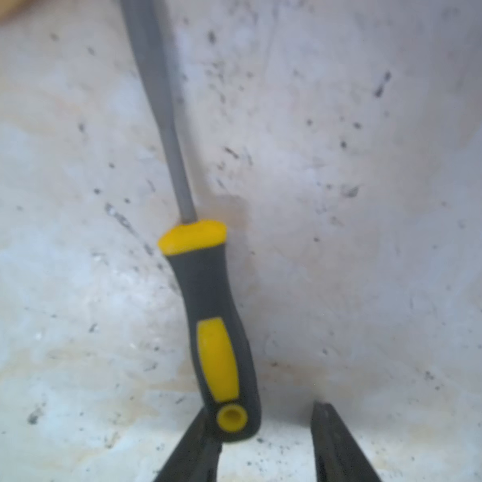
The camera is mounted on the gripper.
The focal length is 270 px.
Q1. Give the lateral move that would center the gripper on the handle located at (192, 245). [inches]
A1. Left by 0.8 inches

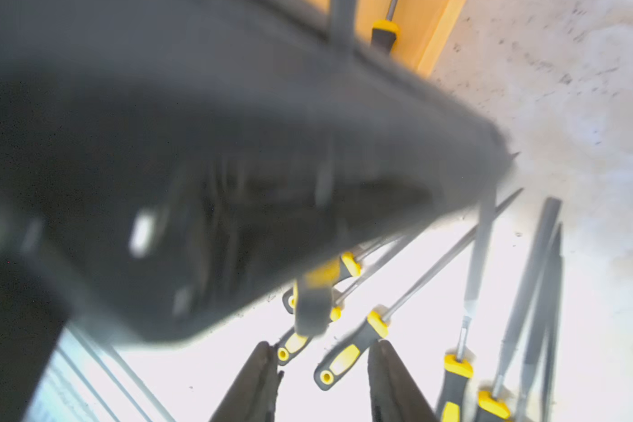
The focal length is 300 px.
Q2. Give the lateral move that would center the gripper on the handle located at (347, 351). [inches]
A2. Right by 0.6 inches

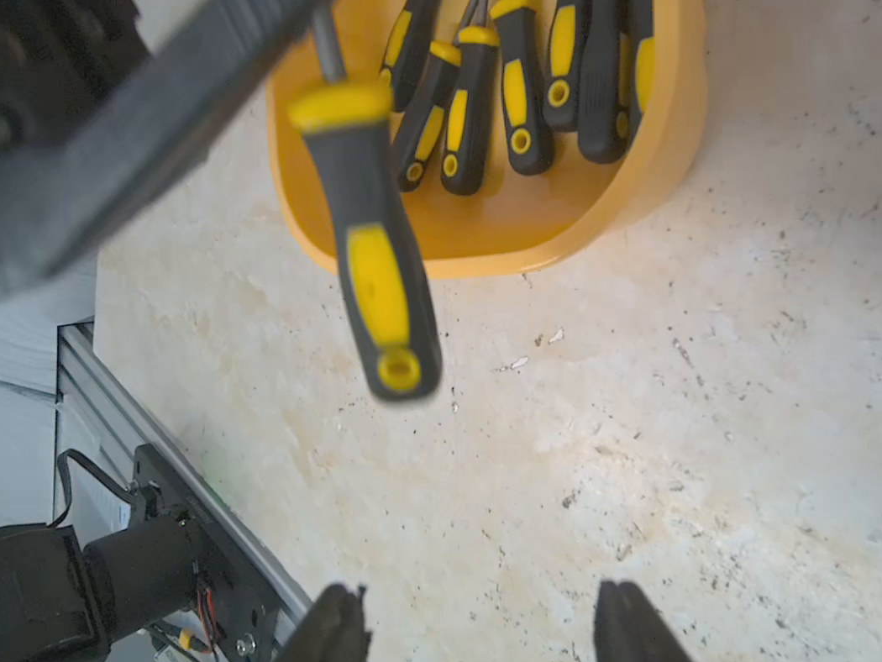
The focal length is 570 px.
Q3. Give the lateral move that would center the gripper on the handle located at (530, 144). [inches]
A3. Right by 0.6 inches

